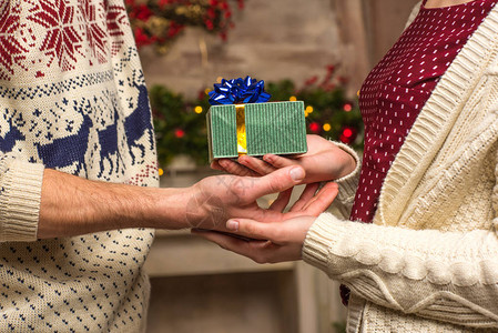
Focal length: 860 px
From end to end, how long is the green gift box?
0.127 meters.

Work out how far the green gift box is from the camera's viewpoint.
1.115 meters.

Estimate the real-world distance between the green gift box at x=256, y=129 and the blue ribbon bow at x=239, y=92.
0.055 meters.

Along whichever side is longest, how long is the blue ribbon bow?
0.077 meters.

